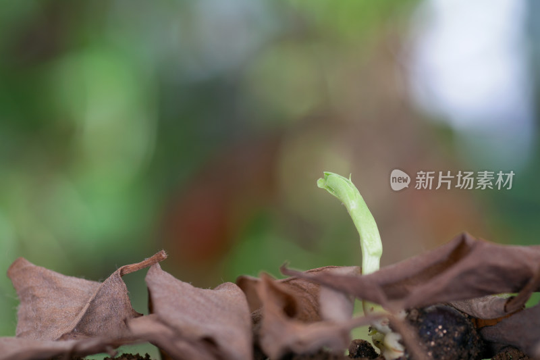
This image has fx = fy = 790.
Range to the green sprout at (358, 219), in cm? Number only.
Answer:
21.2
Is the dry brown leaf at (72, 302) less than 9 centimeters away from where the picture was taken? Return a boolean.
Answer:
false
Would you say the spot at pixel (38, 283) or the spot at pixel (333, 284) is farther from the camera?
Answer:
spot at pixel (38, 283)
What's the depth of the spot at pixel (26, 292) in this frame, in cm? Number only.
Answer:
23.1
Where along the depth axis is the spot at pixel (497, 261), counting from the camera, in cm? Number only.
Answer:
18.7
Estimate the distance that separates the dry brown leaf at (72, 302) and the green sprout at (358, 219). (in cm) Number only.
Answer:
8.4
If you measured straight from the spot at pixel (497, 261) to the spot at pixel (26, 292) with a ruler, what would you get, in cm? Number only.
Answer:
13.3
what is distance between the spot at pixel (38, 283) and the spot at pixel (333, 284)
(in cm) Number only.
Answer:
9.4
